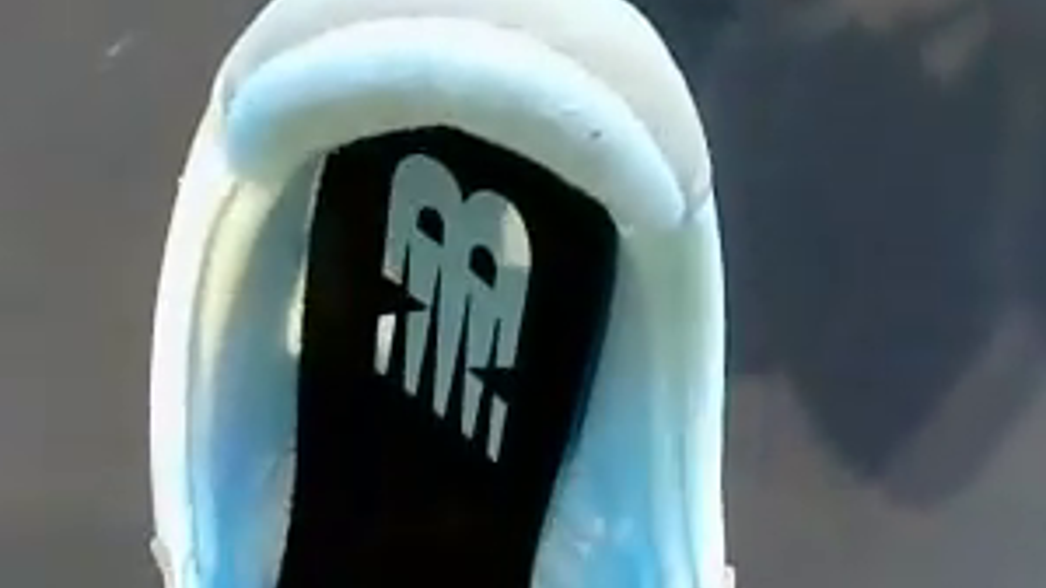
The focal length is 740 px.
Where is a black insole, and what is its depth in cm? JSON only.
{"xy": [456, 267], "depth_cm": 13.4}
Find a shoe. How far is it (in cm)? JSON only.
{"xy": [439, 358], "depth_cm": 14.1}
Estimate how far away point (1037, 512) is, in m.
0.199
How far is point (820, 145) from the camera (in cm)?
16.8
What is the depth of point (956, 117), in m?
0.163
